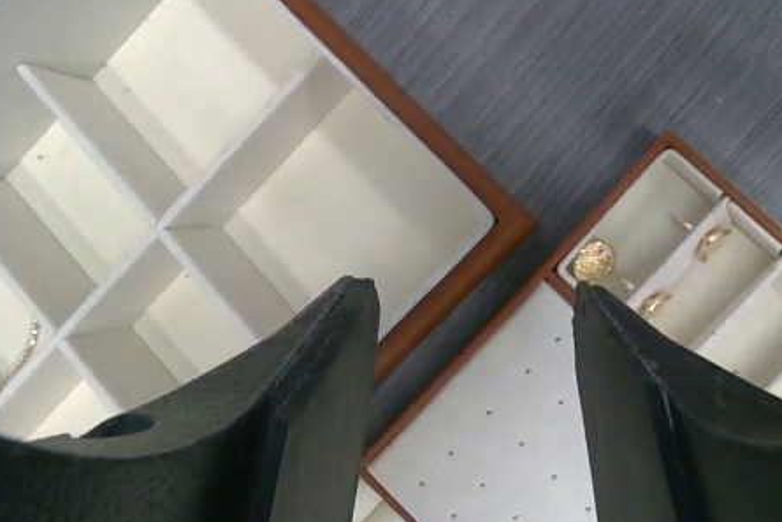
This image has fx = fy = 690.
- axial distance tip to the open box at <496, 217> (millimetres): 38
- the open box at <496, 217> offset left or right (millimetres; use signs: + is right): 6
